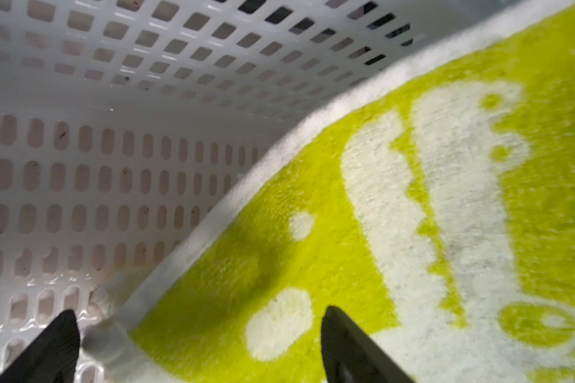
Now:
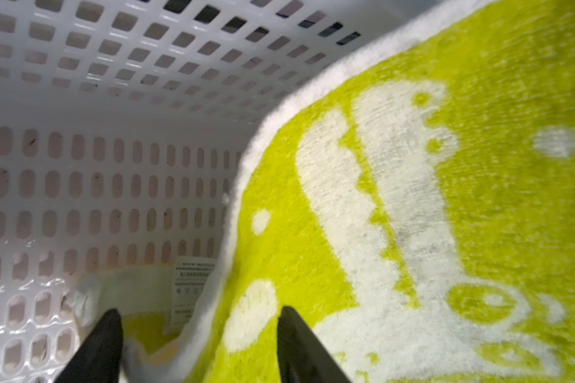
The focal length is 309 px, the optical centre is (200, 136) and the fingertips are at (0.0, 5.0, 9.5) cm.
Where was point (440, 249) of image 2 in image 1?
[495, 264]
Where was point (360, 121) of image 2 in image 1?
[417, 124]
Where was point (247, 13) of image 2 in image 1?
[294, 3]
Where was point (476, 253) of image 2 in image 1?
[538, 270]
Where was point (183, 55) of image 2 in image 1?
[221, 47]
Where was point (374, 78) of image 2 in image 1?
[440, 78]
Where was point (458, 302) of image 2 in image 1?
[512, 322]
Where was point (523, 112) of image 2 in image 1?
out of view
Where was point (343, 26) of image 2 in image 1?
[395, 17]
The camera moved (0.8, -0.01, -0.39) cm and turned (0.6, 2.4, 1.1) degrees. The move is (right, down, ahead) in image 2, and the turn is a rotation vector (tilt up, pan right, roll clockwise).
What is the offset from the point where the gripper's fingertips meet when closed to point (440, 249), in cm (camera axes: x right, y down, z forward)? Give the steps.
In image 1: (495, 264)
Lens distortion: small
With the camera's turn undone = (495, 264) rotated by (-0.6, -2.4, -1.1) degrees = (475, 257)
Shift in x = 475 - 440 = 35 px
Pixels from centre = 475 - 200 = 275 px
Depth = (focal length · move right - pixels from centre · move ahead) / shift = (309 · 0.8 - 275 · (-0.39)) / 35 = (247.2 - (-107.25)) / 35 = 354.45 / 35 = 10.1 cm
Right of the camera ≈ 7.9 cm
Down from the camera ≈ 3.4 cm
From the fingertips = (right, down, depth) - fingertips = (7.9, 3.4, 10.1) - (0.0, 5.0, 9.5) = (7.9, -1.6, 0.6) cm
Would closing now pinch that exact spot? no
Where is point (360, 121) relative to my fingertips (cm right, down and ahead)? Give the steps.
In image 1: (417, 124)
Lens distortion: small
With the camera's turn undone = (417, 124) rotated by (-0.6, -2.4, -1.1) degrees = (398, 124)
Shift in x = 398 - 360 = 38 px
Pixels from centre = 398 - 200 = 198 px
Depth = (focal length · move right - pixels from centre · move ahead) / shift = (309 · 0.8 - 198 · (-0.39)) / 38 = (247.2 - (-77.22)) / 38 = 324.42 / 38 = 8.5 cm
Right of the camera = (x - centre x) · depth / focal length = (360 - 200) · 8.5 / 309 = 4.4 cm
Down from the camera = (y - centre y) · depth / focal length = (121 - 136) · 8.5 / 309 = -0.4 cm
From the fingertips = (right, down, depth) - fingertips = (4.4, -0.4, 8.5) - (0.0, 5.0, 9.5) = (4.4, -5.4, -1.0) cm
Would closing now pinch that exact spot? no
